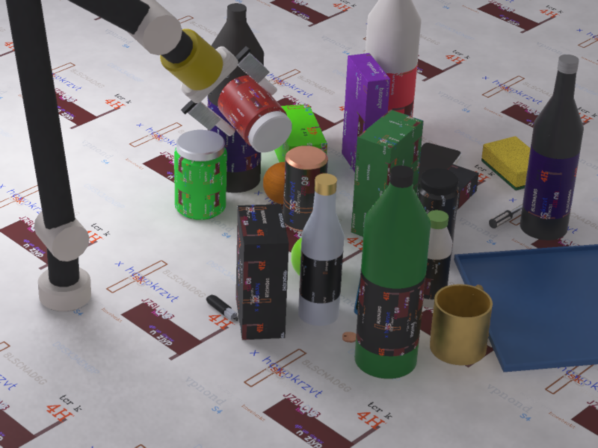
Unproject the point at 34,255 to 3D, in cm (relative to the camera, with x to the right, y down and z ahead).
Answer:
(-40.2, 4.8, 238.7)

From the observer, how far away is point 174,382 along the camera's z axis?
84.71 inches

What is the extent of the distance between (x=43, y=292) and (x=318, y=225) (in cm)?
41.2

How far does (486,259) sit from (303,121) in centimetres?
40.9

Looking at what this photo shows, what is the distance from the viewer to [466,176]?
8.379 feet

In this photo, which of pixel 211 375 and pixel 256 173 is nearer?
pixel 211 375

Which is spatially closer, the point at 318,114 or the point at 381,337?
the point at 381,337

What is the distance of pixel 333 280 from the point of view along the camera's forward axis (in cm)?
223.1

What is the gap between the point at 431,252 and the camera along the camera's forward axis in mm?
2262

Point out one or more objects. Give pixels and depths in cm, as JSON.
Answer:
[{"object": "box", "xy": [379, 158], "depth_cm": 237.0}, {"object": "bottle", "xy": [392, 280], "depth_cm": 208.2}]

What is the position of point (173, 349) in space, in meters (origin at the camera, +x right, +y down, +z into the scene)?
(-0.176, 0.176, 2.213)

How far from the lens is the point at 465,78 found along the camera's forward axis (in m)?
2.91

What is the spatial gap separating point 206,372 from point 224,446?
0.15 m

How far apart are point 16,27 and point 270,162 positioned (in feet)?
2.33

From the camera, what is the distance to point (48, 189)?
216.6 centimetres

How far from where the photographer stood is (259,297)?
86.44 inches

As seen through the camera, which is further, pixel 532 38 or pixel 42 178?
pixel 532 38

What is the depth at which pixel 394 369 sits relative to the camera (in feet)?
7.11
